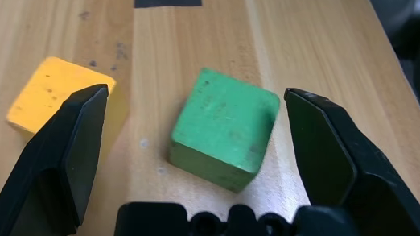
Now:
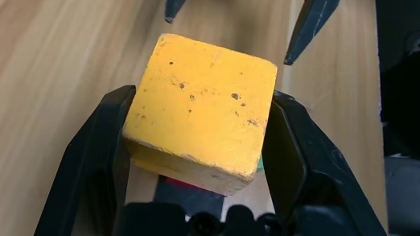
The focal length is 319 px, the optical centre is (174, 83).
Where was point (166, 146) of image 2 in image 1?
moved
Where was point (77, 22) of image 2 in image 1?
out of view
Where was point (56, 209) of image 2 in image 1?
on the gripper
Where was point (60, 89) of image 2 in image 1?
out of view
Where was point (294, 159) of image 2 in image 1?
on the gripper
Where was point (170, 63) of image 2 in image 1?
moved
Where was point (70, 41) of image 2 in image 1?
out of view
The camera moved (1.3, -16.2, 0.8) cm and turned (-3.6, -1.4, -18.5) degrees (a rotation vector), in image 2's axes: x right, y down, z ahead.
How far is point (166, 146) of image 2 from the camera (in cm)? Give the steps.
In image 1: it moved, so can't triangulate
Depth by eye ≈ 8.8 cm
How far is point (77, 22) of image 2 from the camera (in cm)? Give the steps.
In image 1: out of view, so can't triangulate
Depth by eye ≈ 27.6 cm
